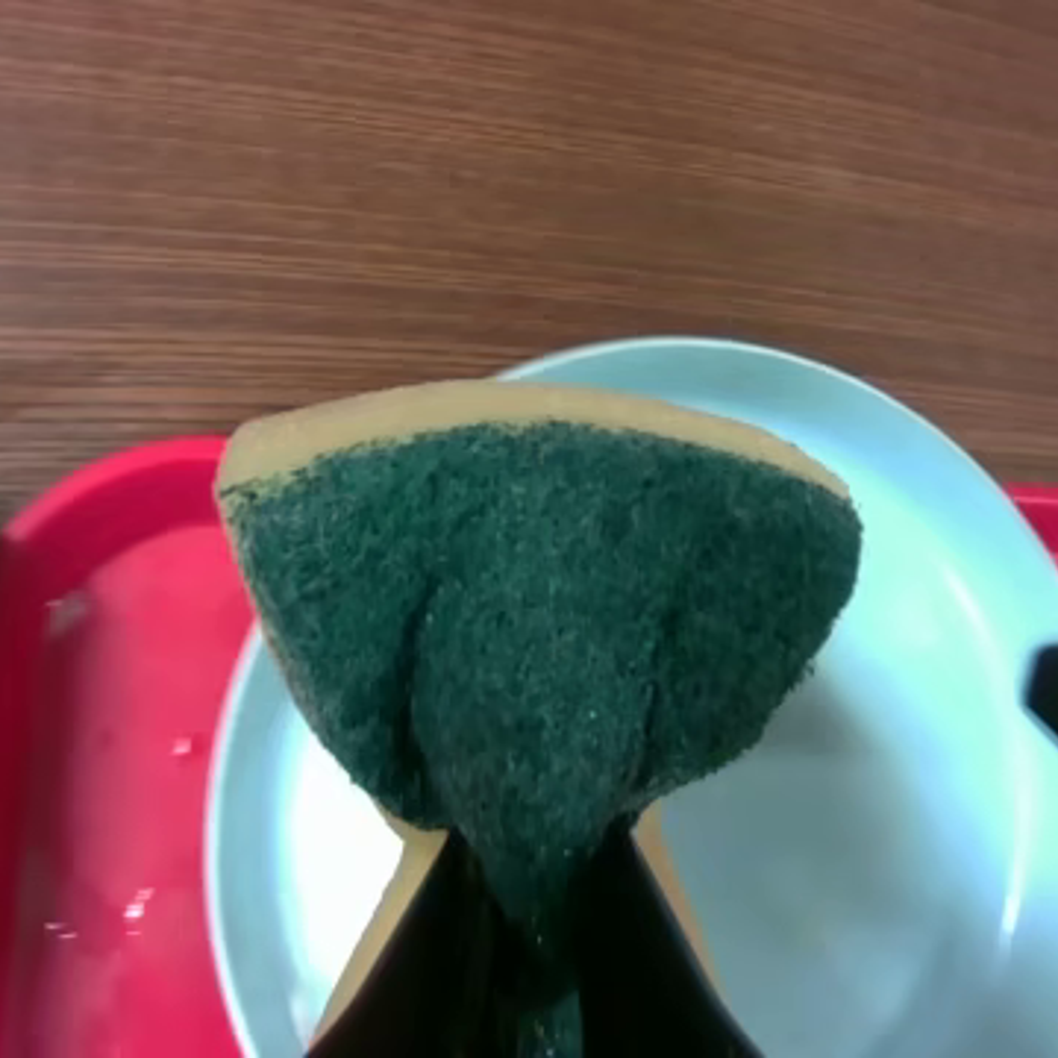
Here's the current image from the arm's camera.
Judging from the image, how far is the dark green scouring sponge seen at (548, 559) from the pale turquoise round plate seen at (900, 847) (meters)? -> approximately 0.180 metres
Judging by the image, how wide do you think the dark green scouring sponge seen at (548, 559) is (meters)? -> approximately 0.047 metres
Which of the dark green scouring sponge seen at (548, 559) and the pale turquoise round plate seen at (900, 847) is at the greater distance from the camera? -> the pale turquoise round plate
